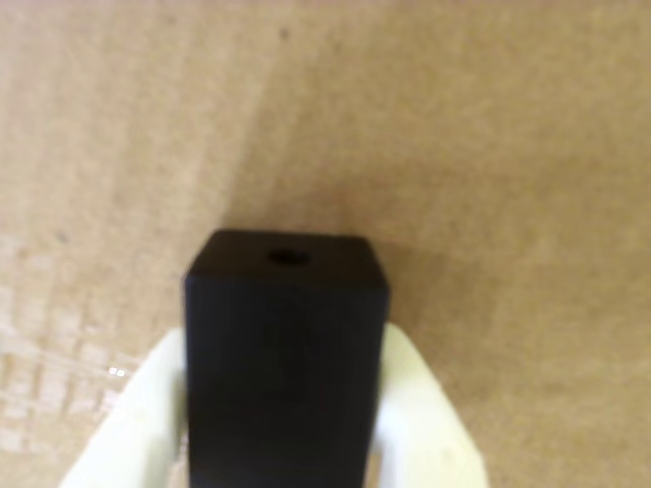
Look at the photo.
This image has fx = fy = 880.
Earlier step: the part label was scanned and read PX490.
What does the picture show?
=> A black block with a small hole in its end is held between two pale gripper fingers over a brown cardboard surface.
Where is the block relative to the fingers?
=> The block is between the two pale fingers.
How should the held object be gripped?
=> Firmly, by its opposite sides
Compute the depth of the brown cardboard-covered tabletop at <488, 132> in camera coordinates. Answer in inches. Format: JSON
=> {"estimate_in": 4.0}
What did the part label read?
=> PX490
Point <322, 27> is how far from the camera? Answer in inches. Format: JSON
=> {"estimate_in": 3.8}
